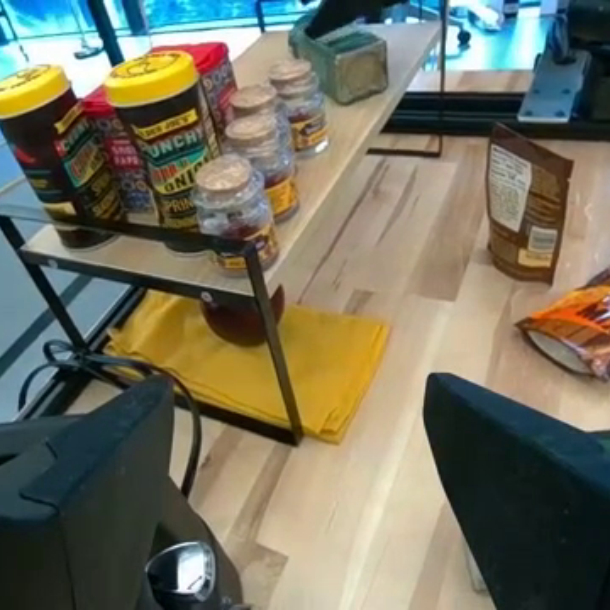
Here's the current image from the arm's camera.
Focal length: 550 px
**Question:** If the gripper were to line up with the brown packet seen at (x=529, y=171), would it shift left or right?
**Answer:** The lateral correction needed for the brown packet seen at (x=529, y=171) is to the right.

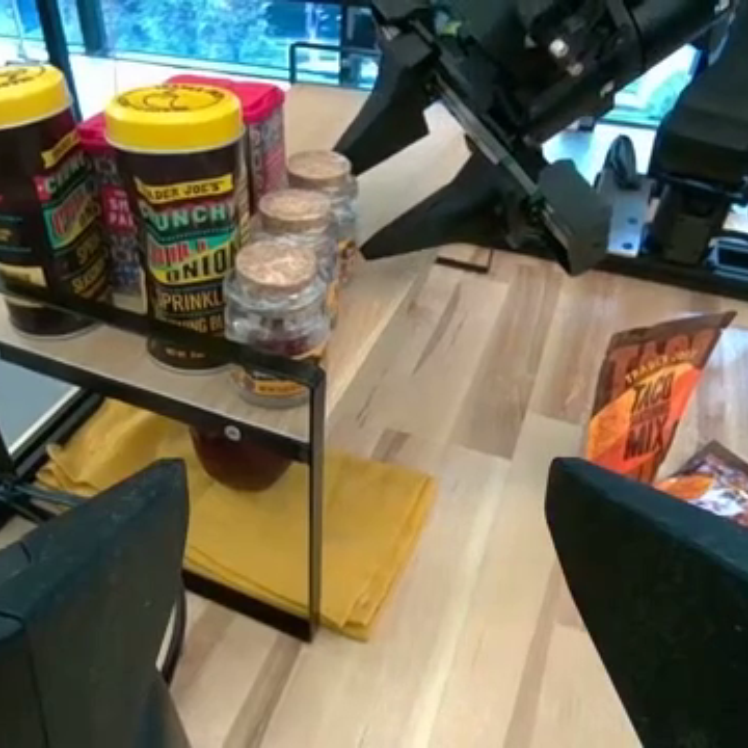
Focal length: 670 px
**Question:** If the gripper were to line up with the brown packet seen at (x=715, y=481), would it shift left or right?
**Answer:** The lateral correction needed for the brown packet seen at (x=715, y=481) is to the right.

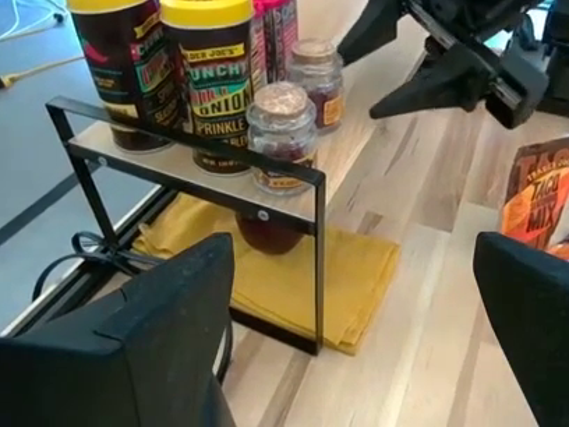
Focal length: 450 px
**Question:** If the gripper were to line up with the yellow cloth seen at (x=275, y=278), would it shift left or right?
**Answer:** The lateral correction needed for the yellow cloth seen at (x=275, y=278) is to the left.

